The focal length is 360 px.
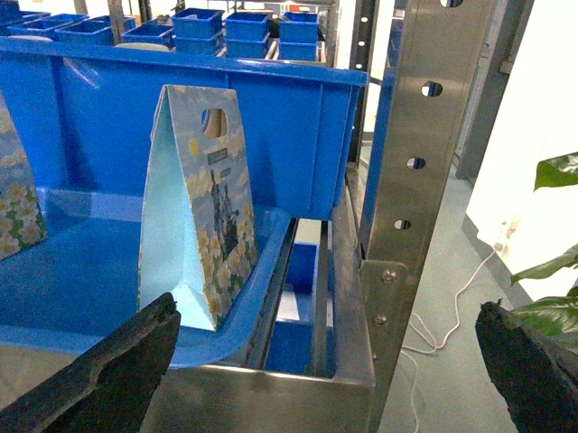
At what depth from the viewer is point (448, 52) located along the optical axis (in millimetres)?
222

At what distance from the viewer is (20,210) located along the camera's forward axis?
1.083ft

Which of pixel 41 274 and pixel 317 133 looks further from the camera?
pixel 317 133

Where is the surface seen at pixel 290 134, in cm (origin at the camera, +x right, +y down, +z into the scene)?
(-0.7, -9.3, 38.0)

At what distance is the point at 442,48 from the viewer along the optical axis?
0.724 ft

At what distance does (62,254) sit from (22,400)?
31.6 centimetres

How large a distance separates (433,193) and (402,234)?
40 mm

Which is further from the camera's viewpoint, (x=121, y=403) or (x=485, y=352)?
(x=485, y=352)

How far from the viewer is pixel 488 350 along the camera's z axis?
3.69 inches

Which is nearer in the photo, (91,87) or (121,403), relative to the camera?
(121,403)

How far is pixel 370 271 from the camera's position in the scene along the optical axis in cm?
30.2

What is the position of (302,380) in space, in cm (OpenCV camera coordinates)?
(0.3, 8.6, 19.8)

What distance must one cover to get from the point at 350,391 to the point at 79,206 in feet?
1.223

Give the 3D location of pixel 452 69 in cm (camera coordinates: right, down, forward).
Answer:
(9.8, -9.7, 22.7)

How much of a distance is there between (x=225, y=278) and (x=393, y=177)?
0.470 ft

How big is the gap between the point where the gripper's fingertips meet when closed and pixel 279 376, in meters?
0.116

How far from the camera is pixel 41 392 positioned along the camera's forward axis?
0.212 ft

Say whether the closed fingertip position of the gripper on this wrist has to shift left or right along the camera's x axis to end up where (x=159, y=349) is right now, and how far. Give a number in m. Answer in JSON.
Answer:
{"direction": "left", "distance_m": 0.042}

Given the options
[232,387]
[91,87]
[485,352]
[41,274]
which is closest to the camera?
[485,352]

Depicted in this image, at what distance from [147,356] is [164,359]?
0.033 feet

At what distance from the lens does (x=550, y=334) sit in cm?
83.7

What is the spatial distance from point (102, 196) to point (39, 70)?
14.1cm

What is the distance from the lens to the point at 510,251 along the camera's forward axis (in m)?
1.534

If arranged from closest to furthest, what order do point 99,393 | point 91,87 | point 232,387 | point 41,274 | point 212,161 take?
point 99,393 → point 232,387 → point 212,161 → point 41,274 → point 91,87

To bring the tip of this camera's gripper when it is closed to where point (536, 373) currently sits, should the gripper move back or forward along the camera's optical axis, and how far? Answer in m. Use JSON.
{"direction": "back", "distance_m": 0.024}

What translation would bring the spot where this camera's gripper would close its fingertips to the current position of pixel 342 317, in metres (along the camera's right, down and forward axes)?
(0.022, 0.040, 0.144)

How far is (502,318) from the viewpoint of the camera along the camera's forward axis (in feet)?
0.294
